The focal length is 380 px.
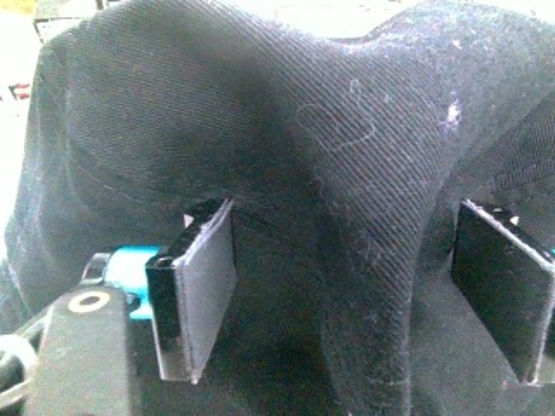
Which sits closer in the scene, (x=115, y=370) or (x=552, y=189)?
(x=115, y=370)

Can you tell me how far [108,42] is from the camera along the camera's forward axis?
78mm

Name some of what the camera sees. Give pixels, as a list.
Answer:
- black hat (332, 130)

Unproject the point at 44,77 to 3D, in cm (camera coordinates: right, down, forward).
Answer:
(-5.0, -2.8, 8.4)

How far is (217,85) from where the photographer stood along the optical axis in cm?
8.3

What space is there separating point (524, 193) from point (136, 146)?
0.316ft

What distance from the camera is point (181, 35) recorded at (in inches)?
3.22

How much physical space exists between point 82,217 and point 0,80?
158.8 cm

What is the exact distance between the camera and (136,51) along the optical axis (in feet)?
0.281

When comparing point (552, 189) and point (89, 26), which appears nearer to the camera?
point (89, 26)

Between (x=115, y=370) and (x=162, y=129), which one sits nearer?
(x=115, y=370)

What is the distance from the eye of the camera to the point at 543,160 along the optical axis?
0.312 ft

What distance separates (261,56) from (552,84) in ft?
0.237

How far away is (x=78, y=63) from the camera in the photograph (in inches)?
3.05

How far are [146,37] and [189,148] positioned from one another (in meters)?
0.025

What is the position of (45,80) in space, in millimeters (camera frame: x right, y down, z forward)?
(-49, -27, 84)

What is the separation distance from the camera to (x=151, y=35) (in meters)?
0.084

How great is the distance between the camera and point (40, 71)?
0.281 feet
